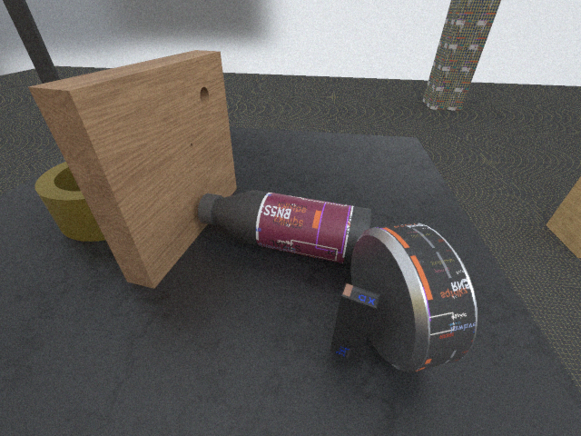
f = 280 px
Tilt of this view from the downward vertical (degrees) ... 53
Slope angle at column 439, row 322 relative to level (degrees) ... 56
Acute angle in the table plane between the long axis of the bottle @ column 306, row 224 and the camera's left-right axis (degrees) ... 16
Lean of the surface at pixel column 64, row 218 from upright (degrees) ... 0
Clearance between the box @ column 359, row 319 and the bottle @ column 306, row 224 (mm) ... 59
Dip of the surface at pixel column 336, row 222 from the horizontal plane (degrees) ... 32
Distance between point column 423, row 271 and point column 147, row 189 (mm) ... 186
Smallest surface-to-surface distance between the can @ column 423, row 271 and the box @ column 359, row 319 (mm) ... 6
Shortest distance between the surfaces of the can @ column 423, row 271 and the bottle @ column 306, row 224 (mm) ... 8
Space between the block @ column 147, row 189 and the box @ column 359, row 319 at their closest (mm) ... 147
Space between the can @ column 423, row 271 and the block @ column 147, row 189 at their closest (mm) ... 150
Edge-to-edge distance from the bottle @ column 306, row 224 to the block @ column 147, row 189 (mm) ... 6
